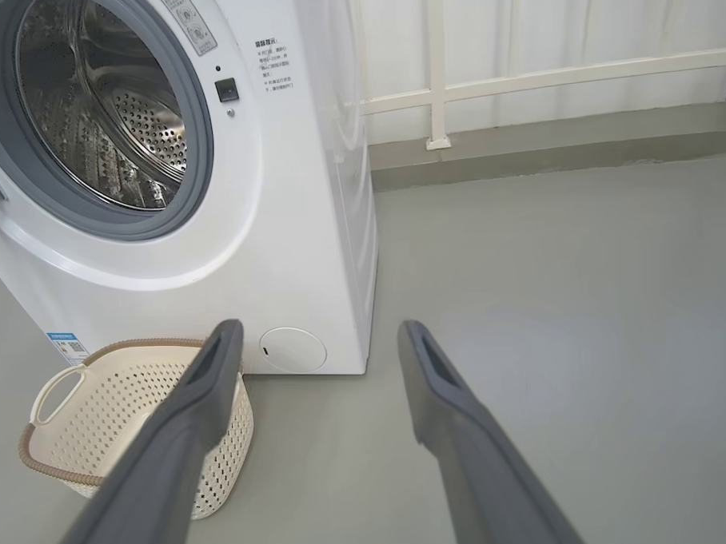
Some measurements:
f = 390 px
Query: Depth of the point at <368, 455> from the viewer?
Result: The camera is 534 mm from the point at <368, 455>.
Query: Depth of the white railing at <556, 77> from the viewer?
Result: The camera is 1096 mm from the white railing at <556, 77>.
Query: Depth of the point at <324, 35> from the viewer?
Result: The camera is 422 mm from the point at <324, 35>.
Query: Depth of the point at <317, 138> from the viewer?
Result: The camera is 404 mm from the point at <317, 138>.
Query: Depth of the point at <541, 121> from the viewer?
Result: The camera is 1281 mm from the point at <541, 121>.
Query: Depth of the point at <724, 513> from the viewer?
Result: The camera is 440 mm from the point at <724, 513>.
